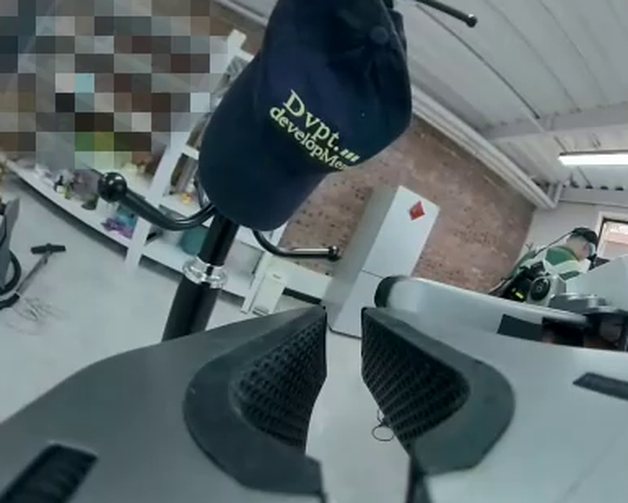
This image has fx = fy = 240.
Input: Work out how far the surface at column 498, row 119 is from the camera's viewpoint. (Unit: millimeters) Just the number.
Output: 2141
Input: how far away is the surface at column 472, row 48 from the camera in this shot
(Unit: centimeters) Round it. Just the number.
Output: 136
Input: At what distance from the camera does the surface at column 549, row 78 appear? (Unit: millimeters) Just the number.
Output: 1170
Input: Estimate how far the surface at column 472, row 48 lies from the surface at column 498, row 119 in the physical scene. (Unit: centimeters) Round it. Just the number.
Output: 117
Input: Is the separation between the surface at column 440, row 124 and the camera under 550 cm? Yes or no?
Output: Yes.
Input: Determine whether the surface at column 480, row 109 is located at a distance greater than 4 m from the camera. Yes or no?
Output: No.
